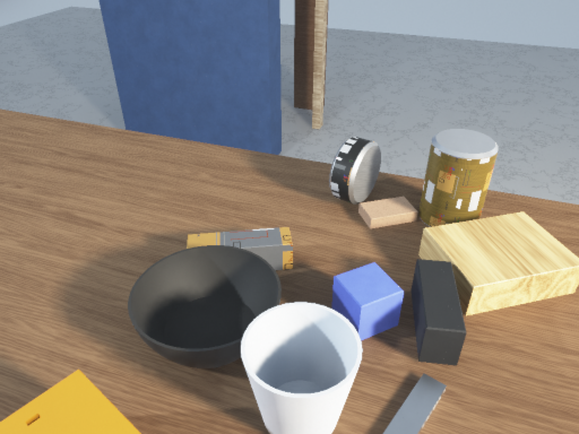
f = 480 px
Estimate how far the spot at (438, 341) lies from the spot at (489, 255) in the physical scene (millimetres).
130 mm

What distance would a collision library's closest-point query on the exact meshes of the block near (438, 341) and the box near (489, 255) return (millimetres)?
5 mm

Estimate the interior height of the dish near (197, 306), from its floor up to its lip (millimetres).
48 mm

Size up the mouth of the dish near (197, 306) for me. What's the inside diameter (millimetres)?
130 mm

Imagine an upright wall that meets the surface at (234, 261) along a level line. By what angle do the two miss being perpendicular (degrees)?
73°

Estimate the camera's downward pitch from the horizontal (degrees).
35°

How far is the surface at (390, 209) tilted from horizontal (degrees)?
1°

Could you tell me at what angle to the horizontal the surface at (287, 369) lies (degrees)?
80°

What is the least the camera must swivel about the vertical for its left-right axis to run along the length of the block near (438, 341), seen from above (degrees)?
82°

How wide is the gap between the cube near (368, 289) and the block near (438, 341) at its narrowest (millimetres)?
16 mm

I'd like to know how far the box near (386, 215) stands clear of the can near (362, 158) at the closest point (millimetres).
5 mm

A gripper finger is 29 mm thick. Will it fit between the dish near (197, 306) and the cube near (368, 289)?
Yep

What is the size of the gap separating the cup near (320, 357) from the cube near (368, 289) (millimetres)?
52 mm

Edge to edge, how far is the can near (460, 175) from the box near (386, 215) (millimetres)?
5 mm

